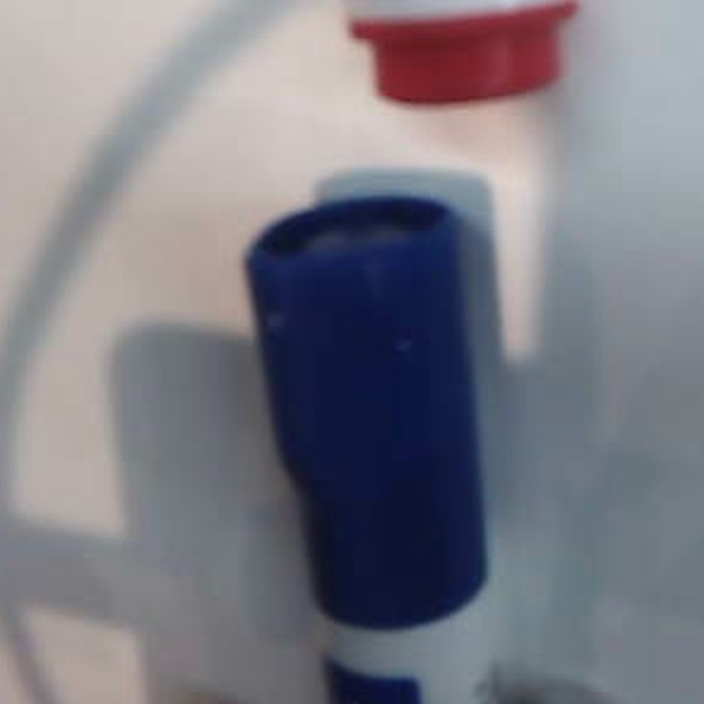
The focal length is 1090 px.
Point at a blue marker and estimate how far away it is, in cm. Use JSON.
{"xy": [352, 282], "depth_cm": 7.5}
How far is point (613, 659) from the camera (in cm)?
9.5
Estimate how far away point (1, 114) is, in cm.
9.2
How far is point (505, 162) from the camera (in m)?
0.081
